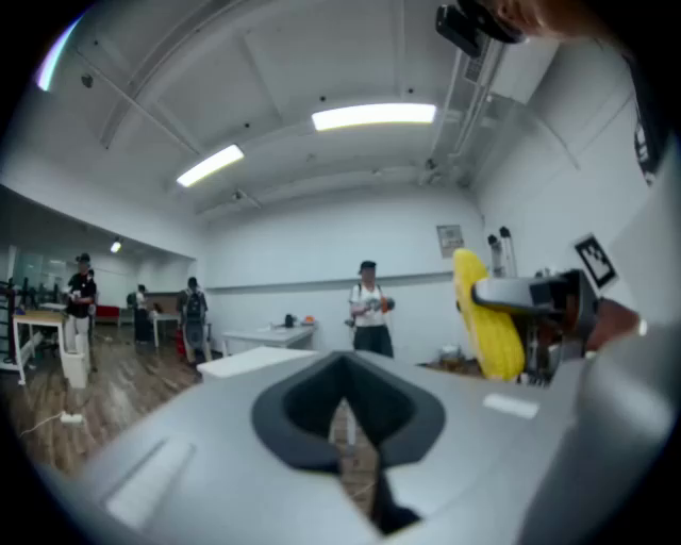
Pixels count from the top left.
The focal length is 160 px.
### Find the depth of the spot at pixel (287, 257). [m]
2.70 meters

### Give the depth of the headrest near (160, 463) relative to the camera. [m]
no headrest visible

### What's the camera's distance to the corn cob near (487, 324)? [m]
0.12 meters

